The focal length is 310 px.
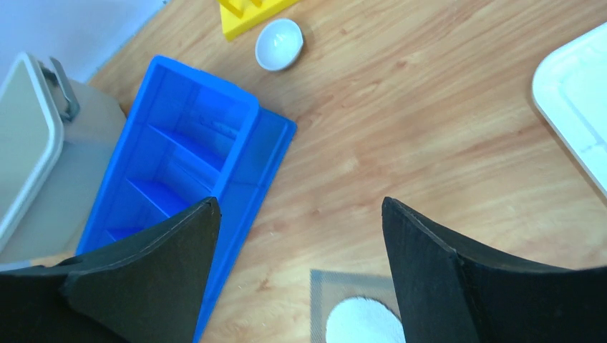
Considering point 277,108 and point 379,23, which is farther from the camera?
point 277,108

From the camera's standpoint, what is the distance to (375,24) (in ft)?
1.111

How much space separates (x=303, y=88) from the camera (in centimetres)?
37.4

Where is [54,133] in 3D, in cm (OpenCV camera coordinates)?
(-29.8, -4.3, 36.9)

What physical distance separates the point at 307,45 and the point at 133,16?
40.6 centimetres

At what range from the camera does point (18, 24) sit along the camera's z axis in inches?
20.95

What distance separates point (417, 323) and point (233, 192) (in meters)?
0.255

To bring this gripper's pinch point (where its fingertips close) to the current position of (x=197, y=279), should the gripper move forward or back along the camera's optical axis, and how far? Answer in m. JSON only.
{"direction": "back", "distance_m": 0.031}

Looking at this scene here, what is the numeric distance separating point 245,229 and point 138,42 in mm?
433

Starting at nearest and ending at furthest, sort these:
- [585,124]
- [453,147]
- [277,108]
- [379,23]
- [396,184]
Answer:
[585,124], [453,147], [396,184], [379,23], [277,108]

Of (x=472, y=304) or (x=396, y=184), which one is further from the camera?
(x=396, y=184)

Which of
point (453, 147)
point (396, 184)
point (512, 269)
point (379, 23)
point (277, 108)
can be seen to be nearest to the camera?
point (512, 269)

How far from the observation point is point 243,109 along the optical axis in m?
0.407

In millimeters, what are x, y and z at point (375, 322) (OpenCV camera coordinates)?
(73, 149, 297)

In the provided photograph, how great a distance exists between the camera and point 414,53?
31.3 cm

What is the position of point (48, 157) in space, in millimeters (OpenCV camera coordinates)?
(-308, -15, 372)

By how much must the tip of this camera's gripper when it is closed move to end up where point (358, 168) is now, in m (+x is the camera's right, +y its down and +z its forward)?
(0.068, -0.020, 0.178)

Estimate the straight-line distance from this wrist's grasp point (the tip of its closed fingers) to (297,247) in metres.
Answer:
0.214

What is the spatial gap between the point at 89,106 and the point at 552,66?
22.67 inches

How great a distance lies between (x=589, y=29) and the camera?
0.809ft

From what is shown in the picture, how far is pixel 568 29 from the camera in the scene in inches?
9.95

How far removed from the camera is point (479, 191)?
26.9 centimetres

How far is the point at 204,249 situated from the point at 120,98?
56.2cm

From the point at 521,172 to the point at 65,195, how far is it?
0.557 m

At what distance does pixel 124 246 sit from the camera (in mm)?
87

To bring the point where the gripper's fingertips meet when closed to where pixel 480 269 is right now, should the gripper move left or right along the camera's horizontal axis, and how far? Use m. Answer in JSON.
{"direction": "right", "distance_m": 0.046}
